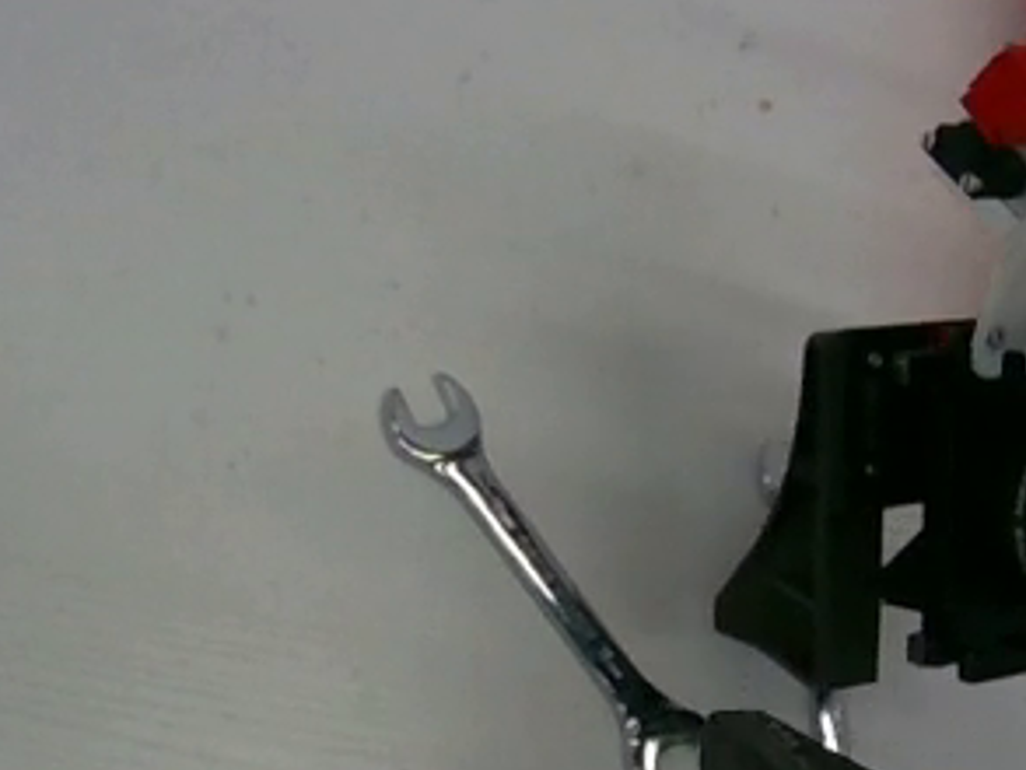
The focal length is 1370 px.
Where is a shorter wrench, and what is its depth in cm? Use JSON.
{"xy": [446, 449], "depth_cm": 46.9}
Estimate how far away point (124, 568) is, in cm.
42.8
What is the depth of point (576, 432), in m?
0.488
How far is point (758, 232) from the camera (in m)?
0.533
